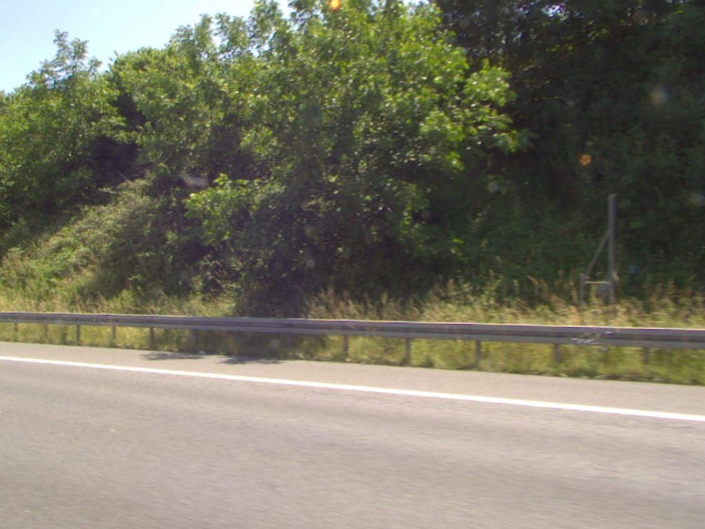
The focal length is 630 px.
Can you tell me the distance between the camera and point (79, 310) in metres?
19.8

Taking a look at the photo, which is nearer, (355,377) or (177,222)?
(355,377)

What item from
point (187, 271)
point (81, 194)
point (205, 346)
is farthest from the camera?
point (81, 194)

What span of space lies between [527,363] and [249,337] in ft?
20.2

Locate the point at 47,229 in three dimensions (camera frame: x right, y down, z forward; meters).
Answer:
(-13.31, -1.49, 26.19)

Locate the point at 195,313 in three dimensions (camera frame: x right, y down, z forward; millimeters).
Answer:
(-4619, 1397, 18206)

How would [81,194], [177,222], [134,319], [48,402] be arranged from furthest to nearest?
[81,194] > [177,222] > [134,319] > [48,402]

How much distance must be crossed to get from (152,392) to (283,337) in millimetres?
5605

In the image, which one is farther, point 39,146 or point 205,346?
point 39,146

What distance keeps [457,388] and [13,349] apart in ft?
35.9

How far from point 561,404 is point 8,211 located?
2593 cm

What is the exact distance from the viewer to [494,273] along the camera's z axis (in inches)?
653

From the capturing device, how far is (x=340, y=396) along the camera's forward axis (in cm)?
868

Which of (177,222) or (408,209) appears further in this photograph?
(177,222)

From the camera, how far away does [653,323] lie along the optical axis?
40.1 feet

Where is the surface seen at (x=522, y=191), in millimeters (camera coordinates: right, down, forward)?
(4933, -2058, 19914)

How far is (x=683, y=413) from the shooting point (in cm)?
820

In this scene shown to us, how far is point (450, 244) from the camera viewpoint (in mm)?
16354

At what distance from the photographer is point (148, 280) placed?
65.5ft

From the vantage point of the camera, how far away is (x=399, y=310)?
49.0 feet

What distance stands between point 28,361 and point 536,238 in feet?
40.8

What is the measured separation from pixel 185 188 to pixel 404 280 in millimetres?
11453

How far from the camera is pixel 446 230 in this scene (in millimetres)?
18819
